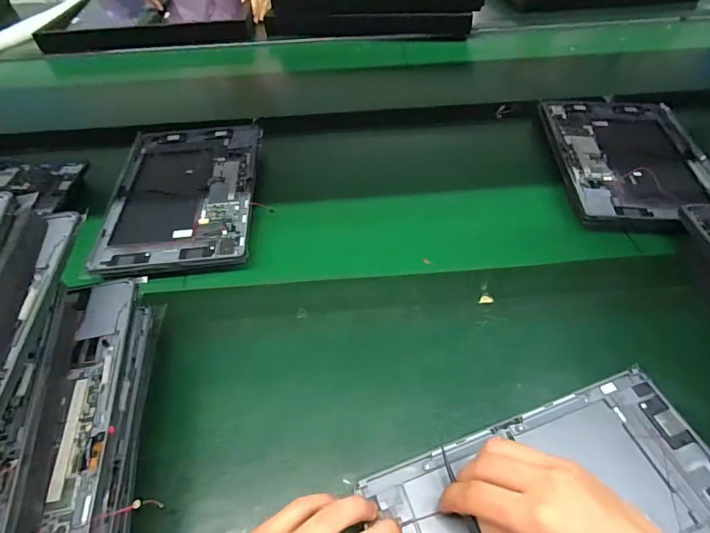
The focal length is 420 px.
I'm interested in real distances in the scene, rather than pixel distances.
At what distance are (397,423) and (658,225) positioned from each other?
14.01 inches

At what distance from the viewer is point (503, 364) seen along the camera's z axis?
14.98 inches

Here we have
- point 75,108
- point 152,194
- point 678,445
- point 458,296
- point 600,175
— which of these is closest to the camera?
point 678,445

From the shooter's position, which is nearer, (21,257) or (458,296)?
(21,257)

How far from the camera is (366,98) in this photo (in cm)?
122.3

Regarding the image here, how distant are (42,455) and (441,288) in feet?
1.107

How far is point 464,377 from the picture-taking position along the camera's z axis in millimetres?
375

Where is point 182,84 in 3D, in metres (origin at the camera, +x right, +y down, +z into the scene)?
(-0.498, -0.526, 1.199)

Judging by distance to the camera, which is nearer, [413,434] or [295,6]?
[413,434]

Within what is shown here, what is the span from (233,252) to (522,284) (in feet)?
1.004

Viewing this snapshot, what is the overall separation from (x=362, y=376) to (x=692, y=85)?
1.177m

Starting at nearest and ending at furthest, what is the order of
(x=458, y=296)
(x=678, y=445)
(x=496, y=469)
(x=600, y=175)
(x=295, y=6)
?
1. (x=496, y=469)
2. (x=678, y=445)
3. (x=458, y=296)
4. (x=600, y=175)
5. (x=295, y=6)

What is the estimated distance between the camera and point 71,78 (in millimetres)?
1013

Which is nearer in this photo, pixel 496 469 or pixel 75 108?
pixel 496 469

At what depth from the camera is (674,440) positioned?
0.322m

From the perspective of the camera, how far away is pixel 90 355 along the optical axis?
0.304 meters

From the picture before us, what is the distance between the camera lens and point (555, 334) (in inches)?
15.95

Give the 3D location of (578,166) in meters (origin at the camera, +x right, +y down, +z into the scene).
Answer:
(0.279, -0.125, 0.515)

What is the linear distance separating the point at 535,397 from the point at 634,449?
7.6 centimetres

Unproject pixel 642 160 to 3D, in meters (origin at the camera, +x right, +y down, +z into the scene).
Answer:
(0.381, -0.141, 0.546)

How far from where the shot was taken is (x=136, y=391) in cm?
31.1

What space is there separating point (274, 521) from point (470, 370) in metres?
0.199

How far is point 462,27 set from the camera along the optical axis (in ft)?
2.764
